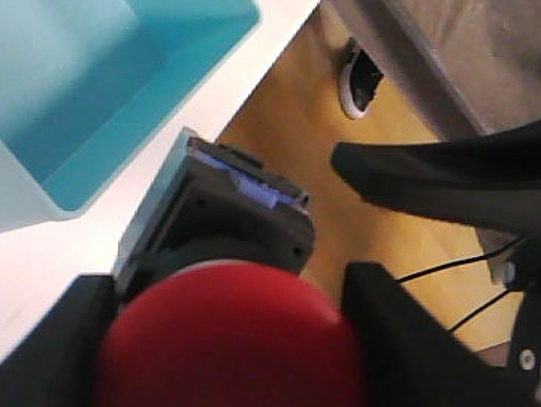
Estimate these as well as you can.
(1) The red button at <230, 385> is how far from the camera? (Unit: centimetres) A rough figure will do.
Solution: Approximately 10 cm.
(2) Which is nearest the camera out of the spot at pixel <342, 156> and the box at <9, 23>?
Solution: The spot at pixel <342, 156>.
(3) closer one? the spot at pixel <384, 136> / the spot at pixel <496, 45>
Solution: The spot at pixel <496, 45>.
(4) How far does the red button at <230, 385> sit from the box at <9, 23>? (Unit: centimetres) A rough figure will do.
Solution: Approximately 46 cm.
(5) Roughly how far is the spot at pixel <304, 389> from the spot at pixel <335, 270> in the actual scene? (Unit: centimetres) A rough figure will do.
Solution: Approximately 164 cm.
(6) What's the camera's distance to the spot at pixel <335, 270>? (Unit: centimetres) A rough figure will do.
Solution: Approximately 173 cm.
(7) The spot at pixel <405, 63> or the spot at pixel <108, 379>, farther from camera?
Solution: The spot at pixel <405, 63>.
